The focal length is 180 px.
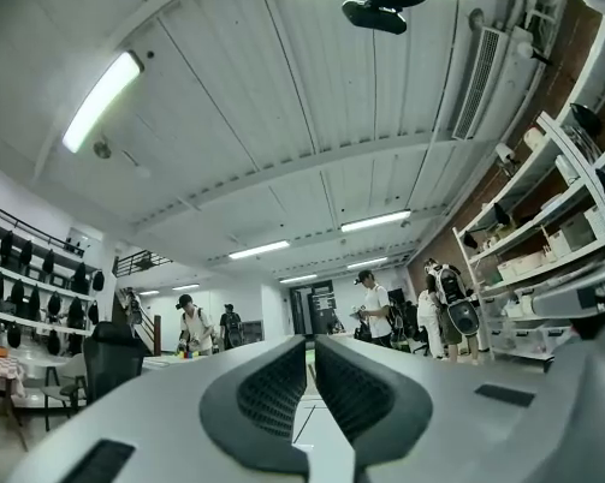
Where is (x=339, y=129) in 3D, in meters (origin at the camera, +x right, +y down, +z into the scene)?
(0.399, -1.247, 1.806)

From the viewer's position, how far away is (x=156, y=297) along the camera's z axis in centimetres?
442.0

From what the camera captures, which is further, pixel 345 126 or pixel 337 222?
pixel 337 222

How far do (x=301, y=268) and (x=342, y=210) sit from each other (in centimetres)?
225.3

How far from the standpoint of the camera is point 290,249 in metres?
4.30

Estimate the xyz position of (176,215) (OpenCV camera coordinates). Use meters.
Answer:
(-1.882, -0.394, 2.419)

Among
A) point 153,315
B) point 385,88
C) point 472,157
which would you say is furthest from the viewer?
point 153,315

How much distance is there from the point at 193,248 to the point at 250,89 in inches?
138.27

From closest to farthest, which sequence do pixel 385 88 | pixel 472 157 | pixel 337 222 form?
pixel 385 88
pixel 472 157
pixel 337 222

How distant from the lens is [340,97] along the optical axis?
4.858ft

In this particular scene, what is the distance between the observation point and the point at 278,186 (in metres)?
2.56

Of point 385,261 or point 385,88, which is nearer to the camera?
point 385,88

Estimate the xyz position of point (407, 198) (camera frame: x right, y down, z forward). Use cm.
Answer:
(198.5, -83.1, 311.9)

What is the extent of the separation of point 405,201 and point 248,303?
4299mm

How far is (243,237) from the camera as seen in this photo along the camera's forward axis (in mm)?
3740

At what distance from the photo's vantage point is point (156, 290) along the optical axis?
4.48 metres

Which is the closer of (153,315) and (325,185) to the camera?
(325,185)

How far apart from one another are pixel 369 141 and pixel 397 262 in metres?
3.98

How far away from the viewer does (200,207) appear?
7.724ft

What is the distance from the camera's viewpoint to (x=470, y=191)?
96.62 inches

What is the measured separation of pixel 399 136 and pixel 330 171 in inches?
39.46

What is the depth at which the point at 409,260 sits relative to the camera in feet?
15.57

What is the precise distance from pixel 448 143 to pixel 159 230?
4.79 meters
